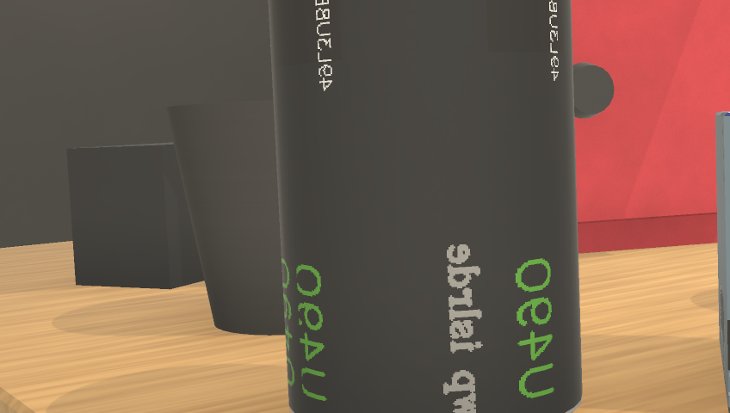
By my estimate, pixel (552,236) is 237 mm from the camera.
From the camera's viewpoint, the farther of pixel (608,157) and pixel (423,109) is pixel (608,157).
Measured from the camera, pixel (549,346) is 238 mm away.
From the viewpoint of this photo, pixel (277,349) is 350 mm away.
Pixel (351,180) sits 229 mm from the camera.
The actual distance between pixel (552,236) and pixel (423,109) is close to 43 mm.
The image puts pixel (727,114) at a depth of 245 mm.
